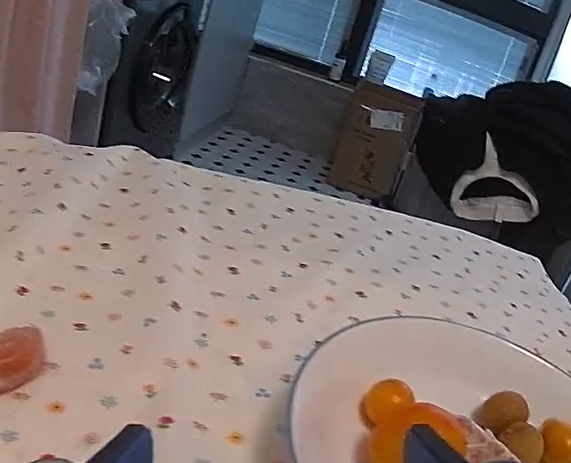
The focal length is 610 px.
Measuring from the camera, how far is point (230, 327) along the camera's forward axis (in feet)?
1.123

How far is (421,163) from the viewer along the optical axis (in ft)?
3.975

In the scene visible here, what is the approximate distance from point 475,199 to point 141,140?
3.730 feet

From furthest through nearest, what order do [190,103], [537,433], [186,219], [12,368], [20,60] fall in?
[190,103], [20,60], [186,219], [537,433], [12,368]

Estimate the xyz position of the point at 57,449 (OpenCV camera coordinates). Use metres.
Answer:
(-0.096, 0.090, 0.233)

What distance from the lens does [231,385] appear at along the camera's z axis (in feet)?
0.987

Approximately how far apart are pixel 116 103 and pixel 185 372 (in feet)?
4.926

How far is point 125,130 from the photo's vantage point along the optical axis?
5.882 ft

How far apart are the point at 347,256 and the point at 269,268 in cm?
7.4

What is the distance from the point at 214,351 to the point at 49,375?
0.090 m

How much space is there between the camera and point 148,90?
1.820 metres

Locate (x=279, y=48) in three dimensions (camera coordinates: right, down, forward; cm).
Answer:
(-2.7, -87.2, 283.3)

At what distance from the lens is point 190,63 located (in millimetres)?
2061

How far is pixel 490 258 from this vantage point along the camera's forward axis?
1.779ft

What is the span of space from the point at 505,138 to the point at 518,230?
0.632 feet

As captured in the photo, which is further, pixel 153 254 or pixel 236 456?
pixel 153 254

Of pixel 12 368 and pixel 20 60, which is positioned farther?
pixel 20 60

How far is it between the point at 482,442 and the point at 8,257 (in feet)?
0.901

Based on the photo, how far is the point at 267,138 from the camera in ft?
9.461

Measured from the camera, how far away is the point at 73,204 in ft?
1.323

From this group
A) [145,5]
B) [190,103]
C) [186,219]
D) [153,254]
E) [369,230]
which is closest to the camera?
[153,254]

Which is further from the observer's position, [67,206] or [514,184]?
[514,184]

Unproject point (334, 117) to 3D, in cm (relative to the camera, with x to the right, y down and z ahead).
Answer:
(22.2, -51.9, 275.2)
